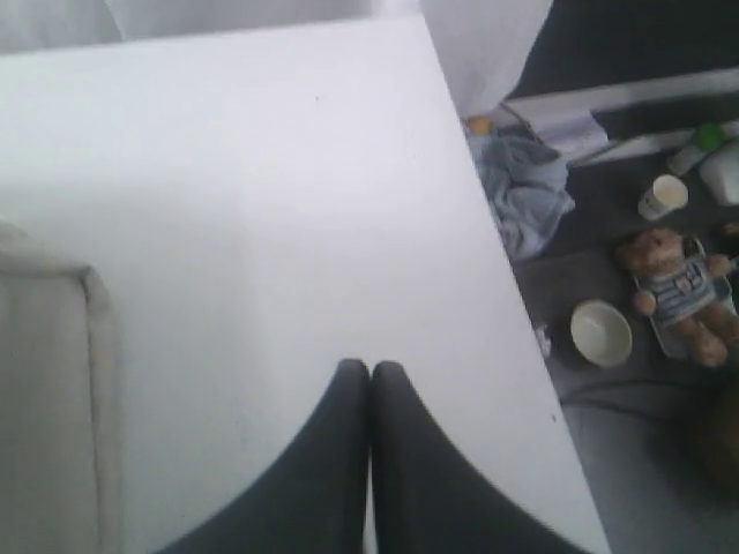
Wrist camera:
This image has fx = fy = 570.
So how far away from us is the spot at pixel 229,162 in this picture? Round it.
41 centimeters

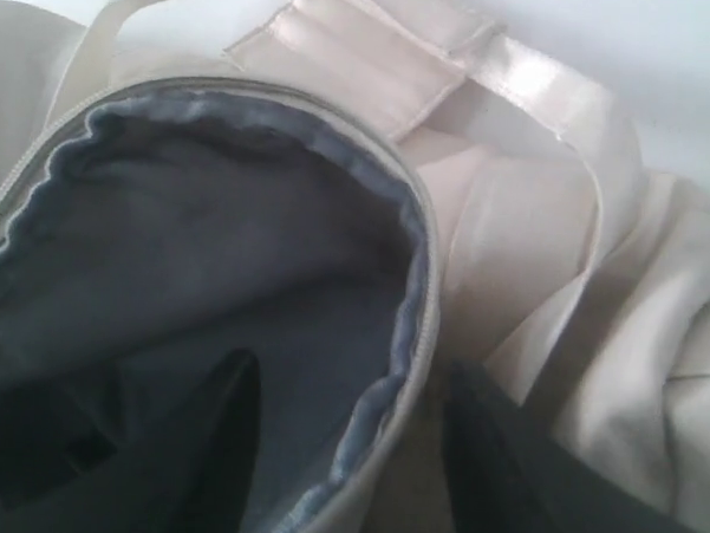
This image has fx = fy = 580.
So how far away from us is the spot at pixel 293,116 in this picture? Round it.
16 centimeters

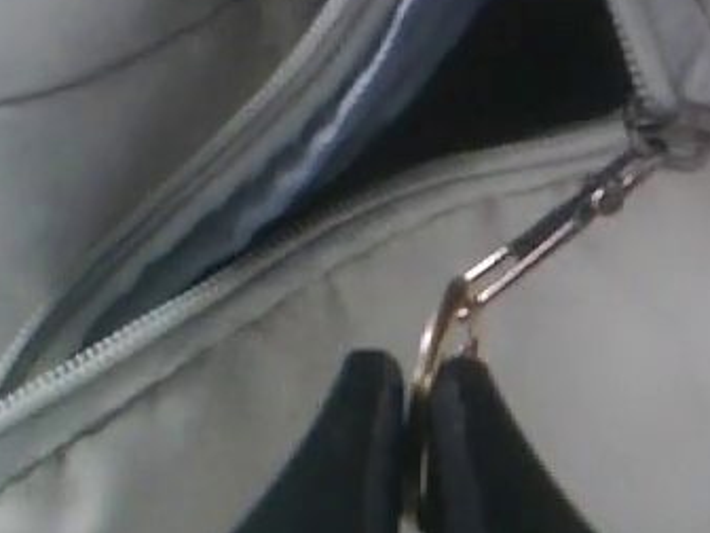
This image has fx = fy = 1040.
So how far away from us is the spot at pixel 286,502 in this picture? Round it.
9 centimeters

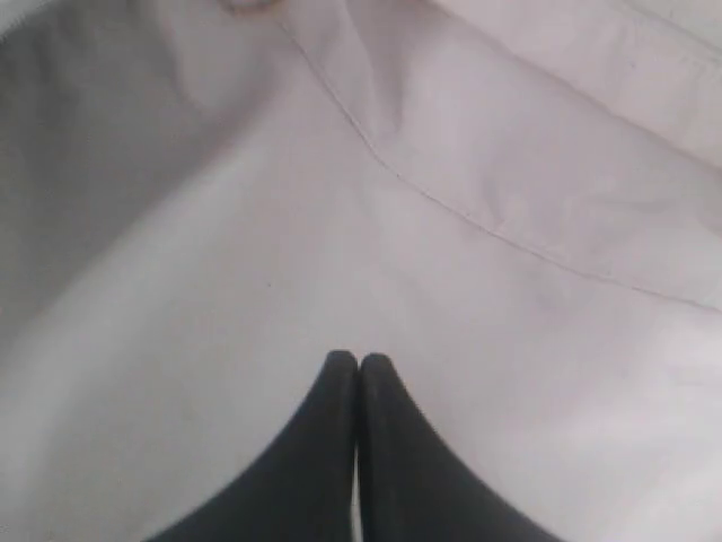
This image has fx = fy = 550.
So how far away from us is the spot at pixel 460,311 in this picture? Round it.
24 centimeters

